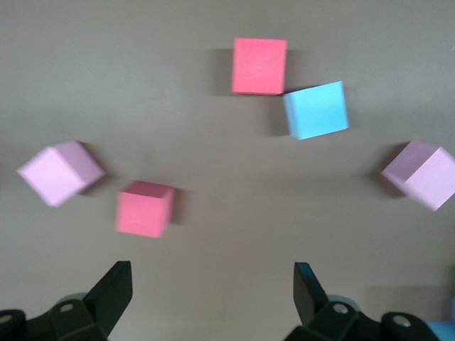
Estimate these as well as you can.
Query: Taking min over x of the image's centre point and the light blue block near <315, 109>, which would be picked, the centre or the object?
Result: the centre
Query: Suppose the purple block near <62, 170> gets packed so it sits right over the light blue block near <315, 109>. In the photo, does the purple block near <62, 170> move left or right?
Result: right
Query: Suppose a coordinate system puts the purple block near <62, 170> at a higher x than the pink block near <259, 58>. Toward which image side, right or left, does x increase?
Result: left
Query: From the camera's perspective, should a hand pushing the pink block near <259, 58> sideways toward the gripper start on its left or right side?
Result: right
Query: If you crop this photo a little at a time from the bottom edge, which of the purple block near <62, 170> or the light blue block near <315, 109> gets cut off first?
Result: the purple block
